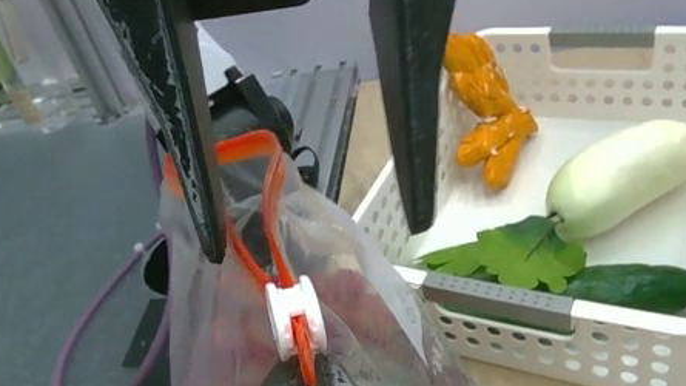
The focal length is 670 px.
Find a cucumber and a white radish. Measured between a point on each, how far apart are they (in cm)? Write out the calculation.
Cucumber: at (657, 289), depth ≈ 39.0 cm
White radish: at (643, 159), depth ≈ 44.8 cm
Gap in the image plane ≈ 8.2 cm
Depth gap = 44.8 - 39.0 = 5.8 cm
Straight-line distance = sqrt(gap in the image plane^2 + depth gap^2) = sqrt(8.2^2 + 5.8^2) = 10.0 cm
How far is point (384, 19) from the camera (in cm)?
16.9
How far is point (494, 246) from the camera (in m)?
0.423
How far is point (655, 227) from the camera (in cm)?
46.1
